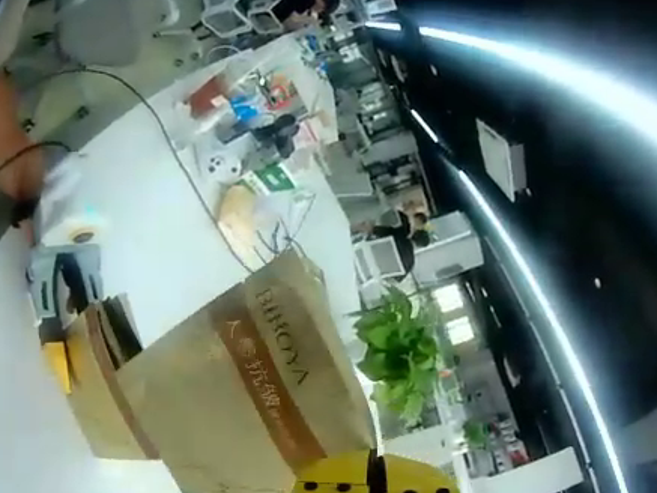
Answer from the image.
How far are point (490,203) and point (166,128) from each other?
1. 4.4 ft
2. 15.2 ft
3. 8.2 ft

2

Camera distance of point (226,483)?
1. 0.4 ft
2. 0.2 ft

1

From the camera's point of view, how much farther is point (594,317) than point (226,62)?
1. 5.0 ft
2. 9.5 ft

1

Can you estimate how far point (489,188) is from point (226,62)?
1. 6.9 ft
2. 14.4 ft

2

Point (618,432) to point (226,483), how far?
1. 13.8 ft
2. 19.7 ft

1

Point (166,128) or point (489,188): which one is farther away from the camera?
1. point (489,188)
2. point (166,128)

1

